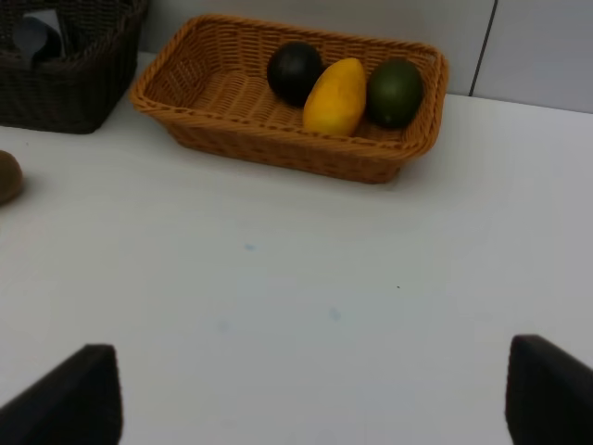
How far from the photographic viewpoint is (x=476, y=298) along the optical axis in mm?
468

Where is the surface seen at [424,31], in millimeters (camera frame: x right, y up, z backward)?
(137, 212, -621)

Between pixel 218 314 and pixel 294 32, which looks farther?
pixel 294 32

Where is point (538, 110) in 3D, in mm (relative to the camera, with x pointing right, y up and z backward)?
(272, 130, -647)

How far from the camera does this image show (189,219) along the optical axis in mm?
515

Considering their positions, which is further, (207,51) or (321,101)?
(207,51)

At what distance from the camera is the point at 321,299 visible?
1.510ft

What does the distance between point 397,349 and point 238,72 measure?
39.4 cm

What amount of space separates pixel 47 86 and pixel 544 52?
1.661 ft

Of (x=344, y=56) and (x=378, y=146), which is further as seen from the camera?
(x=344, y=56)

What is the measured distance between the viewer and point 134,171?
0.55 metres

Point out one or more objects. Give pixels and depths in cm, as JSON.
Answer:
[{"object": "yellow mango", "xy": [335, 96], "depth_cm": 55.3}, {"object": "dark mangosteen", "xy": [296, 71], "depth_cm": 59.9}, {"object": "green lime", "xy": [395, 91], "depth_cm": 57.5}]

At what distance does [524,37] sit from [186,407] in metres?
0.49

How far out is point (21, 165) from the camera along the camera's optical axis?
550 mm

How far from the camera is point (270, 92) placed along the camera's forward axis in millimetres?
649

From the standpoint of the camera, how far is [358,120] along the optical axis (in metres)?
0.56

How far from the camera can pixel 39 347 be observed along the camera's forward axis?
421mm

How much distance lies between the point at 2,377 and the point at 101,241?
16.32 inches
